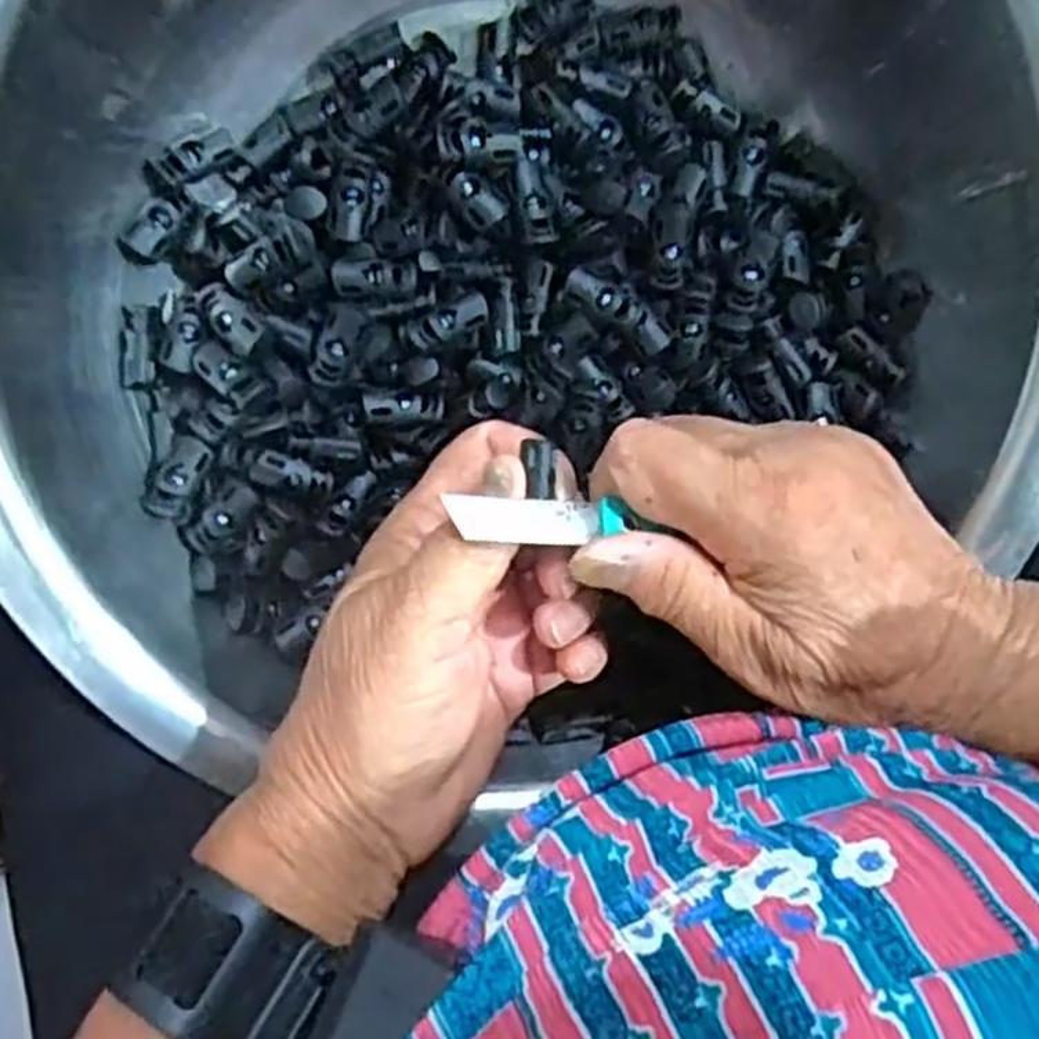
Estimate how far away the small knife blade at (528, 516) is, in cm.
28.9
